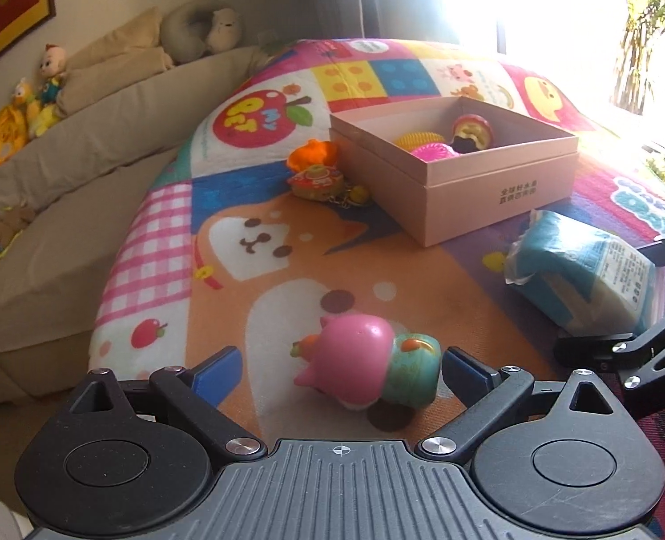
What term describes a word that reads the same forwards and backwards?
Such a word is called a palindrome.

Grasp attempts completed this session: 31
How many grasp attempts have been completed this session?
A total of 31 grasp attempts have been completed this session.

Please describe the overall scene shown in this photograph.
A black and grey gripper faces a surface draped with a bright, cartoon-patterned cover. A pink and teal toy lies in front of it, with an open pink box, small trinkets and a blue and white package farther back. A beige sofa with cushions and plush toys stands on the left, and bright light enters from the upper right.

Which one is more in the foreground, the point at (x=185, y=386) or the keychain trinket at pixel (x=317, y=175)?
point at (x=185, y=386)

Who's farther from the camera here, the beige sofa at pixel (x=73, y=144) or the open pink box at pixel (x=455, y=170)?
beige sofa

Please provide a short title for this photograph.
Toys on a Colourful Patchwork Cover

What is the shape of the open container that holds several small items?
Rectangular

